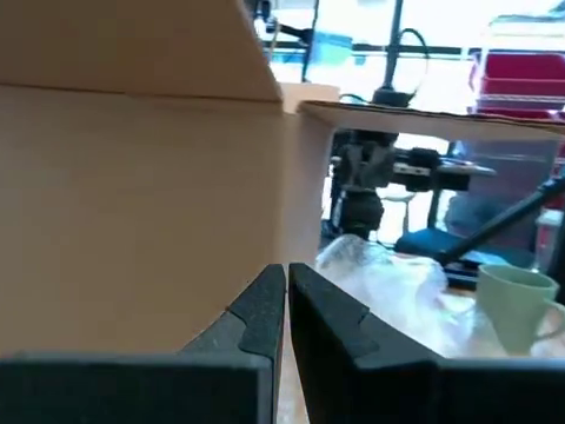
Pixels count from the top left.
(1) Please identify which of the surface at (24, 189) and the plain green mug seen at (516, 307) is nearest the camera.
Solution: The surface at (24, 189).
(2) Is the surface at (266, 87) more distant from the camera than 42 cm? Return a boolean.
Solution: False
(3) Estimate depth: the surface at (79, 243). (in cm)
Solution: 21.7 cm.
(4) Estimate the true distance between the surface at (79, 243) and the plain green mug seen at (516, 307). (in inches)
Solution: 20.2 in.
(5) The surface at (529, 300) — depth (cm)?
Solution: 49.5 cm.
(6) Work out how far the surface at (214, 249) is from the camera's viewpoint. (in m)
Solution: 0.206 m.
